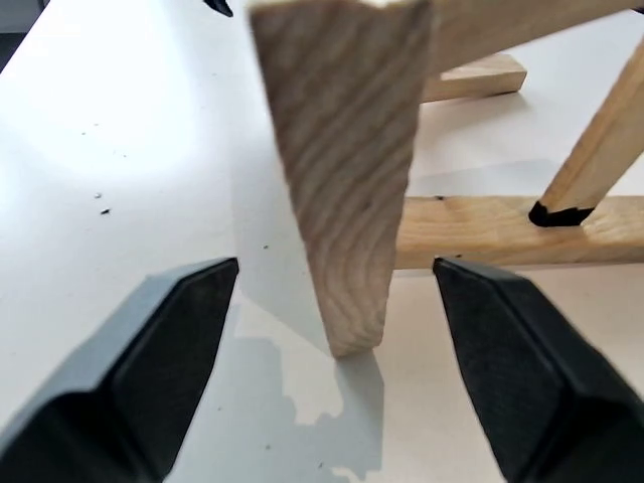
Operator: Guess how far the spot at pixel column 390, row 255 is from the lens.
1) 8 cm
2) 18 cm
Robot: 1
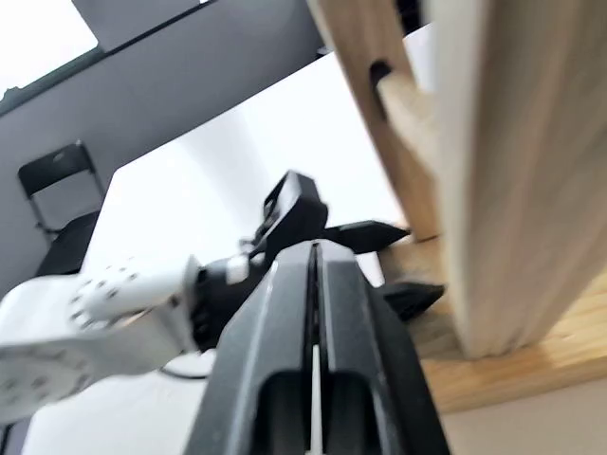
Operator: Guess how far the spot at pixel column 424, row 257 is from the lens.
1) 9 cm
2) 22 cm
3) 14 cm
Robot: 2
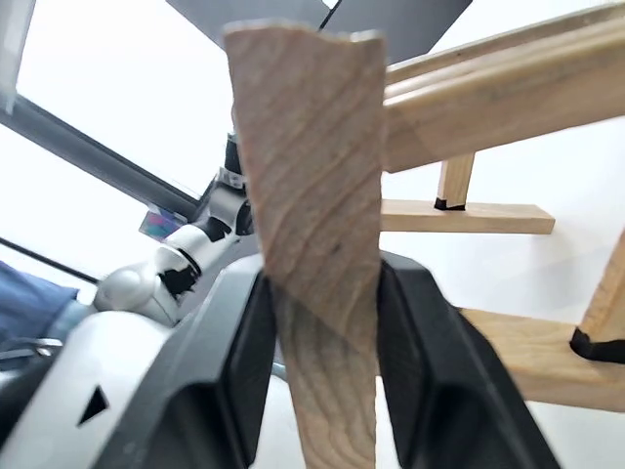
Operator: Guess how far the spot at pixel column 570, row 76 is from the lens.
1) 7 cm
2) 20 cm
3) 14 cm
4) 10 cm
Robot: 1
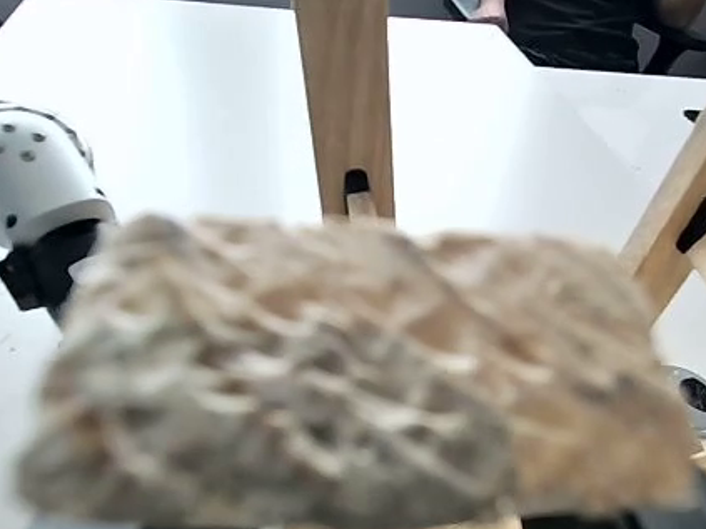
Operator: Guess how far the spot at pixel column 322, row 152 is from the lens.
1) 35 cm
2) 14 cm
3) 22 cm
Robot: 2
